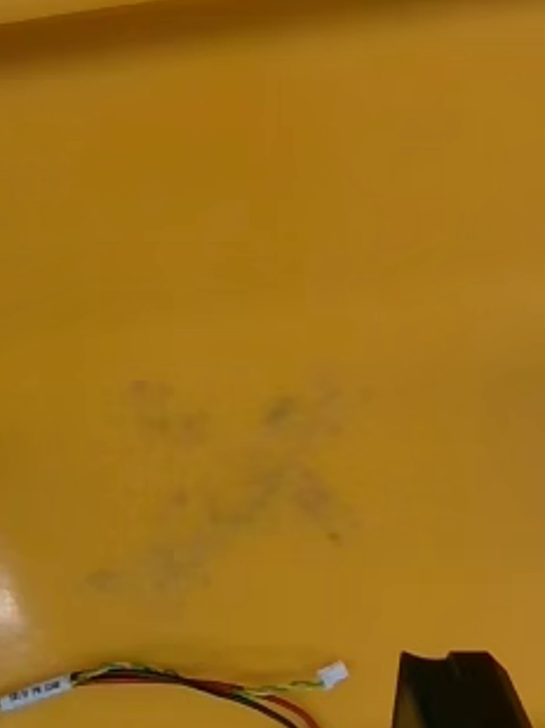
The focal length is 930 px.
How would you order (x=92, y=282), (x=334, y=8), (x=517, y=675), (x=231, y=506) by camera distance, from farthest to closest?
1. (x=517, y=675)
2. (x=231, y=506)
3. (x=92, y=282)
4. (x=334, y=8)

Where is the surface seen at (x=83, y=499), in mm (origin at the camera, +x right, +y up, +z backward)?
(-53, -37, -266)

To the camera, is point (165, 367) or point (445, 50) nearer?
point (445, 50)

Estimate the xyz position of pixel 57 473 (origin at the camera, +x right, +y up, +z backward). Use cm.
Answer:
(-6.0, -3.0, -26.2)

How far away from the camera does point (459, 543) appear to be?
277 millimetres

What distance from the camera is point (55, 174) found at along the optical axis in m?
0.226

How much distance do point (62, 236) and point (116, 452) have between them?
0.208 feet

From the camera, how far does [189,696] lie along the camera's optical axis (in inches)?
11.65

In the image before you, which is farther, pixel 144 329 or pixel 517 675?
pixel 517 675

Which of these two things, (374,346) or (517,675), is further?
(517,675)

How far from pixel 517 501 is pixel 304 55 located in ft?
0.453

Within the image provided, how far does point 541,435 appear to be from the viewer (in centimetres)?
26.4

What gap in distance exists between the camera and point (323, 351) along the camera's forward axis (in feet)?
0.819

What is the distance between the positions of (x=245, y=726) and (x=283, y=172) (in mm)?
174

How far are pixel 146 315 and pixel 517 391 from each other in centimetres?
10.1

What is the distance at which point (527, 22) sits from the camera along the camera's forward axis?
21.6cm

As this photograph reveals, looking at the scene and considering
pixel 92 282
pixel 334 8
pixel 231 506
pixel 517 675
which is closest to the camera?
pixel 334 8

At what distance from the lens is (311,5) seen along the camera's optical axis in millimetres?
212

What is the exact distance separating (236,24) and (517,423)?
131 millimetres

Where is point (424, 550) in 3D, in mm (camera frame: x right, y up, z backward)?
(42, -52, -278)

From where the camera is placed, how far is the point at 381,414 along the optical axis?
259 mm

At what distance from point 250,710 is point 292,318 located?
0.423 feet

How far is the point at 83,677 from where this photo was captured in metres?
0.289
